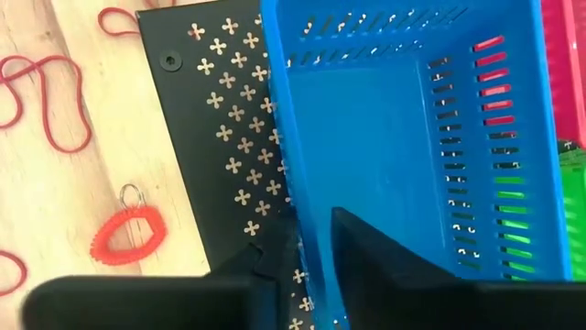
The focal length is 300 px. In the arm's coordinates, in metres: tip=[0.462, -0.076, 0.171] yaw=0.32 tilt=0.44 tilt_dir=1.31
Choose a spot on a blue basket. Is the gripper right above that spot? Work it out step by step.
Blue basket: pixel (409, 85)
Spot straight below the gripper: (291, 204)
Gap right in the picture ≈ 0.066 m
Gap up in the picture ≈ 0.062 m
Picture right, in the arm's axes = (cos(yaw), sin(yaw)) = (cos(0.32), sin(0.32)) = (0.949, 0.315)
Picture up, in the arm's axes = (-sin(yaw), cos(yaw)) = (-0.315, 0.949)
Move = gap right × picture right + gap up × picture up = 0.066 × (0.949, 0.315) + 0.062 × (-0.315, 0.949) = (0.043, 0.080) m
New position = tip + move = (0.462, -0.076) + (0.043, 0.080) = (0.505, 0.004) m
Length of the move = √(0.043² + 0.080²) = 0.091 m
Lined up (within 0.02 m)? 0.091 ≥ 0.02, so no
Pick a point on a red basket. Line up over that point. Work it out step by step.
Red basket: pixel (569, 110)
Spot straight below the gripper: (291, 204)
Gap right in the picture ≈ 0.112 m
Gap up in the picture ≈ 0.043 m
Picture right, in the arm's axes = (cos(yaw), sin(yaw)) = (cos(0.32), sin(0.32)) = (0.949, 0.315)
Picture up, in the arm's axes = (-sin(yaw), cos(yaw)) = (-0.315, 0.949)
Move = gap right × picture right + gap up × picture up = 0.112 × (0.949, 0.315) + 0.043 × (-0.315, 0.949) = (0.093, 0.076) m
New position = tip + move = (0.462, -0.076) + (0.093, 0.076) = (0.555, 0.000) m
Length of the move = √(0.093² + 0.076²) = 0.120 m
Already lined up (within 0.02 m)? 0.120 ≥ 0.02, so no
